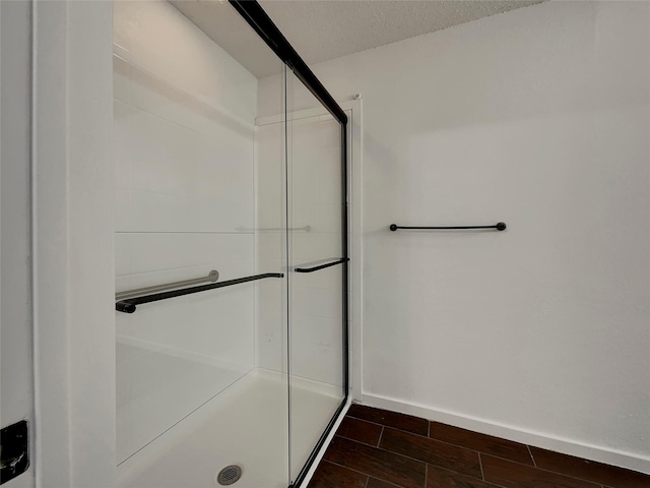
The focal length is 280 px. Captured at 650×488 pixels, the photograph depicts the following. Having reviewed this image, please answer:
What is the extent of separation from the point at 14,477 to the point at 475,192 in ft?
5.40

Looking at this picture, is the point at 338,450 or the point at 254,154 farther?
the point at 254,154

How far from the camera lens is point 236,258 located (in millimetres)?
1604

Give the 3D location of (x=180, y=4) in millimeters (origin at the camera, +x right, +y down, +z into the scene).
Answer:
(-669, -1106, 1286)

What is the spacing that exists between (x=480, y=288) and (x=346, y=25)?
1.51m

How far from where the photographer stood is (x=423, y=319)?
154 centimetres

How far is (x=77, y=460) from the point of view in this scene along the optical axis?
32cm

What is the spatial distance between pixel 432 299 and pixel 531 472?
2.65 feet

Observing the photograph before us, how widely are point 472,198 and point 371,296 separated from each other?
0.76 m

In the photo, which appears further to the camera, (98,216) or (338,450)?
(338,450)

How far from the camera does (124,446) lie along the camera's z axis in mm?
1096

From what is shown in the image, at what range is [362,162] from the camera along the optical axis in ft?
5.36

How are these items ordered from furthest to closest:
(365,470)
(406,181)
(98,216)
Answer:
(406,181) → (365,470) → (98,216)

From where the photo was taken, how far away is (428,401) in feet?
5.06

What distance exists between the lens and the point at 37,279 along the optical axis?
281 mm

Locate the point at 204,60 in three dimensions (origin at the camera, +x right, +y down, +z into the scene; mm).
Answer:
(-629, -958, 1454)

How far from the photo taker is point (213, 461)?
1.21 meters

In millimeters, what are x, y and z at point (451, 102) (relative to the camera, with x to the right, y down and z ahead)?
(660, -740, 1453)

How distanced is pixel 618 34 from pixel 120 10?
2035mm

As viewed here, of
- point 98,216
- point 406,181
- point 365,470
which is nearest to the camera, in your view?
point 98,216

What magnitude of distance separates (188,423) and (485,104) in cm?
219

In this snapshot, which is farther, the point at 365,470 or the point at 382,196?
the point at 382,196

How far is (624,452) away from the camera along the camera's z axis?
1.21m
